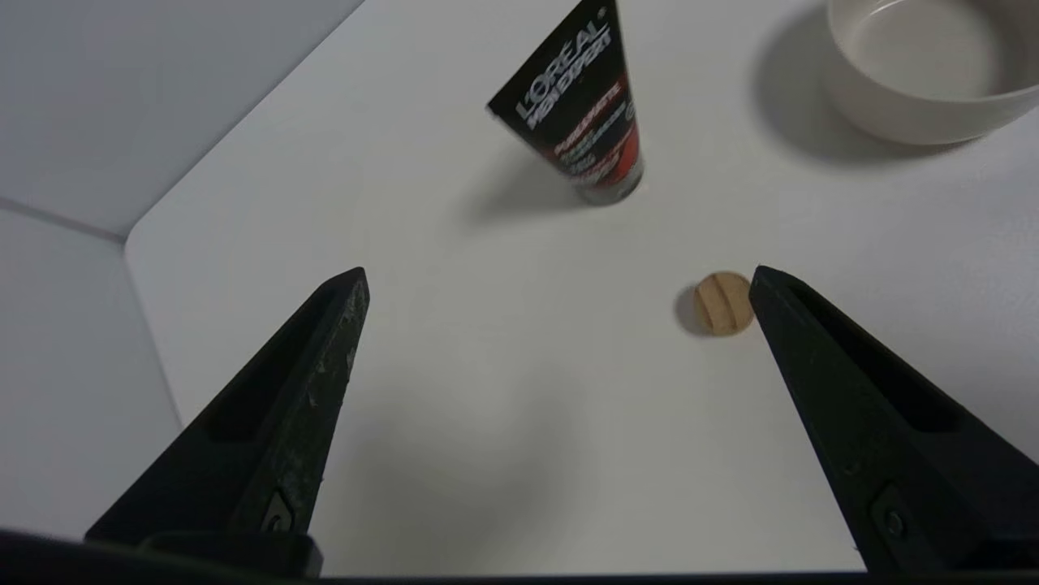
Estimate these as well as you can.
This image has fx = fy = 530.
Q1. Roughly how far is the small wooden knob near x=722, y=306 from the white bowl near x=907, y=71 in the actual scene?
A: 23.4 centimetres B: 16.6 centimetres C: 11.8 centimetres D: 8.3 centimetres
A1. B

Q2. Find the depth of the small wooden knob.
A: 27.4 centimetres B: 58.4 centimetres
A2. A

